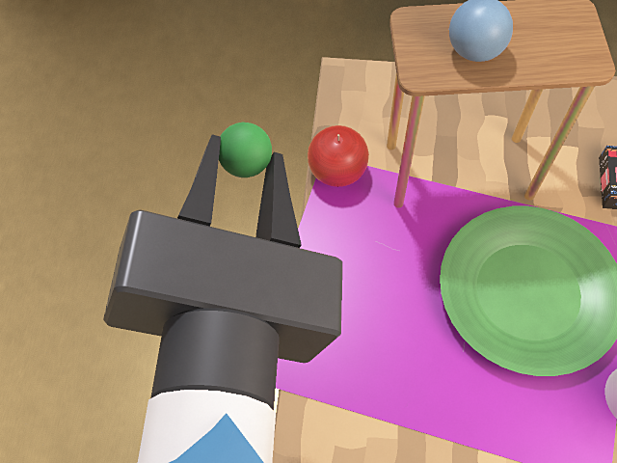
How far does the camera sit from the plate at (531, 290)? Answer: 0.772 m
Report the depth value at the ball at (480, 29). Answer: 0.589 m
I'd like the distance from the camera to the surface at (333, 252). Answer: 0.806 m
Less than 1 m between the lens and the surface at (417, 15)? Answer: Yes
